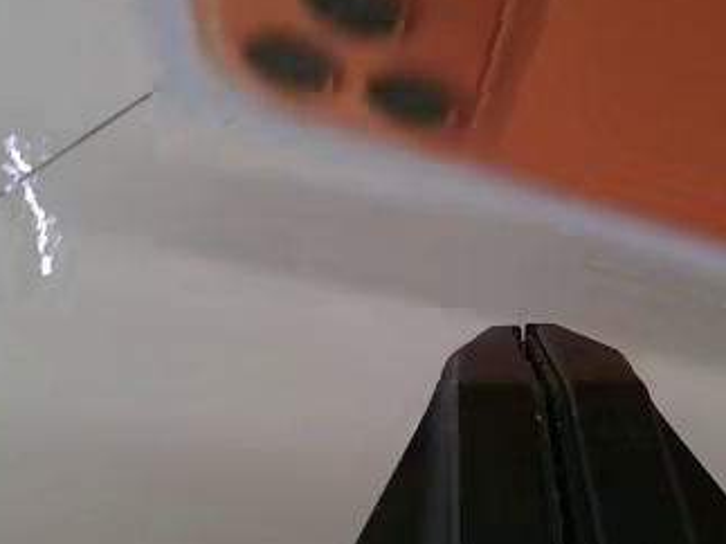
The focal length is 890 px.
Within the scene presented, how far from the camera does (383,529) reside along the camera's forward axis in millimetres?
66

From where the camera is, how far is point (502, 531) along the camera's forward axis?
61 mm

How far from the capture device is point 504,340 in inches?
3.48

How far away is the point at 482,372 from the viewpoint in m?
0.079

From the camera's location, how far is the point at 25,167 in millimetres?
272
